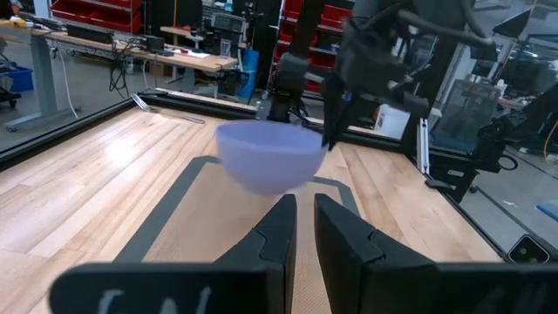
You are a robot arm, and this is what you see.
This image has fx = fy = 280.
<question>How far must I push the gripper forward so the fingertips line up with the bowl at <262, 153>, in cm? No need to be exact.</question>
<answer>20 cm</answer>
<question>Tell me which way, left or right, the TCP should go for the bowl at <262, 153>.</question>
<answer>left</answer>
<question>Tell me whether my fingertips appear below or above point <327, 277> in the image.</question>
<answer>above</answer>
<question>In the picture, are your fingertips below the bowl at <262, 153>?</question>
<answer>yes</answer>
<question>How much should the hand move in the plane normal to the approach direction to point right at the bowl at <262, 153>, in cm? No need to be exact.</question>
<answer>left by 3 cm and down by 4 cm</answer>
